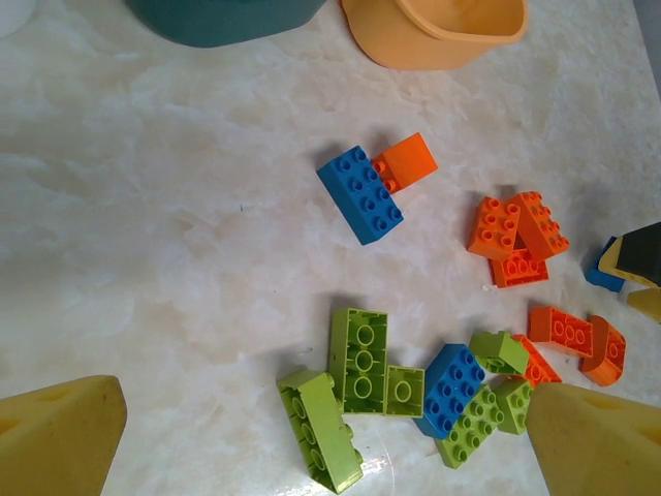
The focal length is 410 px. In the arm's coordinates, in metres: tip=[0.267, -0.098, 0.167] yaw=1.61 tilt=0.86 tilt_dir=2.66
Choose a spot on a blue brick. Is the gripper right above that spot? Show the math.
Blue brick: pixel (362, 196)
Going straight down, the gripper lands at: (186, 376)
Offset right in the image ≈ 0.104 m
Offset up in the image ≈ 0.119 m
Image right, in the arm's axes = (cos(yaw), sin(yaw)) = (cos(1.61), sin(1.61)) = (-0.039, 0.999)
Image up, in the arm's axes = (-sin(yaw), cos(yaw)) = (-0.999, -0.039)
Move = offset right × image right + offset up × image up = 0.104 × (-0.039, 0.999) + 0.119 × (-0.999, -0.039) = (-0.123, 0.099) m
Target = tip + move = (0.267, -0.098) + (-0.123, 0.099) = (0.144, 0.001) m
Distance to move = √((-0.123)² + 0.099²) = 0.158 m
Lined up (within 0.02 m)? 0.158 ≥ 0.02, so no
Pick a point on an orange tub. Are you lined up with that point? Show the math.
Orange tub: pixel (400, 33)
Going straight down, the gripper lands at: (186, 376)
Offset right in the image ≈ 0.121 m
Offset up in the image ≈ 0.240 m
Image right, in the arm's axes = (cos(yaw), sin(yaw)) = (cos(1.61), sin(1.61)) = (-0.039, 0.999)
Image up, in the arm's axes = (-sin(yaw), cos(yaw)) = (-0.999, -0.039)
Move = offset right × image right + offset up × image up = 0.121 × (-0.039, 0.999) + 0.240 × (-0.999, -0.039) = (-0.244, 0.112) m
Target = tip + move = (0.267, -0.098) + (-0.244, 0.112) = (0.023, 0.014) m
Distance to move = √((-0.244)² + 0.112²) = 0.268 m
Lined up (within 0.02 m)? 0.268 ≥ 0.02, so no
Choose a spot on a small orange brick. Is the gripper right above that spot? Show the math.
Small orange brick: pixel (497, 219)
Going straight down, the gripper lands at: (186, 376)
Offset right in the image ≈ 0.240 m
Offset up in the image ≈ 0.125 m
Image right, in the arm's axes = (cos(yaw), sin(yaw)) = (cos(1.61), sin(1.61)) = (-0.039, 0.999)
Image up, in the arm's axes = (-sin(yaw), cos(yaw)) = (-0.999, -0.039)
Move = offset right × image right + offset up × image up = 0.240 × (-0.039, 0.999) + 0.125 × (-0.999, -0.039) = (-0.134, 0.235) m
Target = tip + move = (0.267, -0.098) + (-0.134, 0.235) = (0.133, 0.137) m
Distance to move = √((-0.134)² + 0.235²) = 0.271 m
Lined up (within 0.02 m)? 0.271 ≥ 0.02, so no
